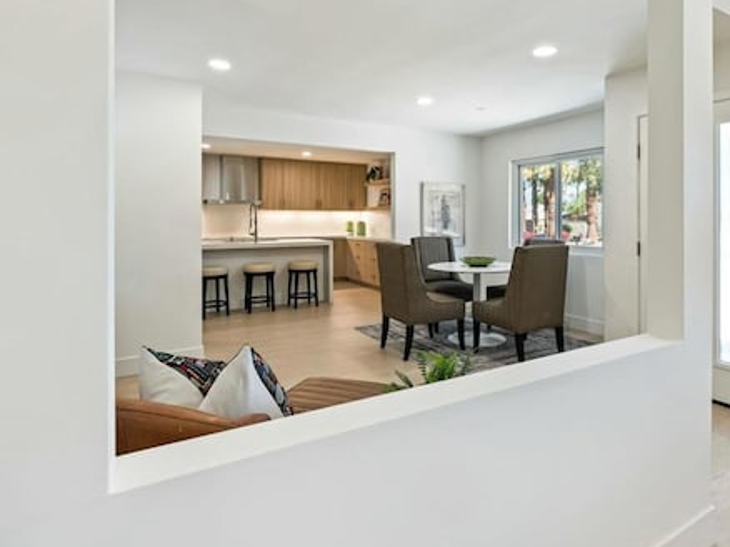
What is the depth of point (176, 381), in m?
1.53
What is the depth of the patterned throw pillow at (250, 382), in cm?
141.9
